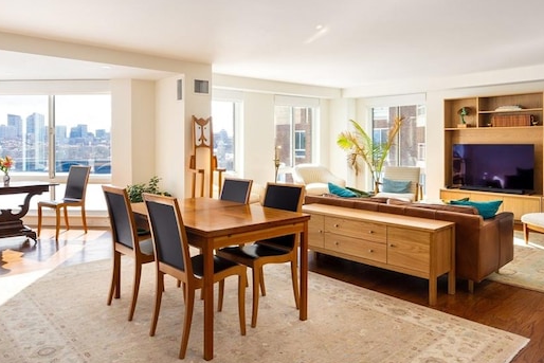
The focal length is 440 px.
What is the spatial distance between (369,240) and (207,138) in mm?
3204

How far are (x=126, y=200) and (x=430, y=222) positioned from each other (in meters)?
2.42

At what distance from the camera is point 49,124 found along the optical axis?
680cm

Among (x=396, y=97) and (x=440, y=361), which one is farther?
(x=396, y=97)

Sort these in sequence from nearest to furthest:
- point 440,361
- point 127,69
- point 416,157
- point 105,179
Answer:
point 440,361
point 127,69
point 105,179
point 416,157

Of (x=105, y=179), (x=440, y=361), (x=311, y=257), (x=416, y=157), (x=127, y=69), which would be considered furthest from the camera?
(x=416, y=157)

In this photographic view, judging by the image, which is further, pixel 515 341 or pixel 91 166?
pixel 91 166

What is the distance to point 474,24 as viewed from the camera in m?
4.53

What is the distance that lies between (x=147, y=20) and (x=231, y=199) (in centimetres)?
193

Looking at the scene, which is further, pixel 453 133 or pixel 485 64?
pixel 453 133

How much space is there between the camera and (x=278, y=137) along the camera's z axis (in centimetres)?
882

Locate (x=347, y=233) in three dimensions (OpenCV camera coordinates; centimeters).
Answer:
(69, 48, 410)

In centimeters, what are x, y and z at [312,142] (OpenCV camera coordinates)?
(87, -84, 956)

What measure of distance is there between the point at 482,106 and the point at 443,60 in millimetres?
1643

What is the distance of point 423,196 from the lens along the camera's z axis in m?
8.54

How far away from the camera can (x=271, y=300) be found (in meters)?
3.50

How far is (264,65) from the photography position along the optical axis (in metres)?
6.58

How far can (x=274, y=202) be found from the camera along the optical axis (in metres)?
3.67

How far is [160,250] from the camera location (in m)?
2.84

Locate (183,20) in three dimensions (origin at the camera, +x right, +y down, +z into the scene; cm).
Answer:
(-85, -155, 427)

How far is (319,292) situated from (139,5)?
114 inches

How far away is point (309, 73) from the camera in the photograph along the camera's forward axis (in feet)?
24.2

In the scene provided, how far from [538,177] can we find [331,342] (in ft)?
18.8
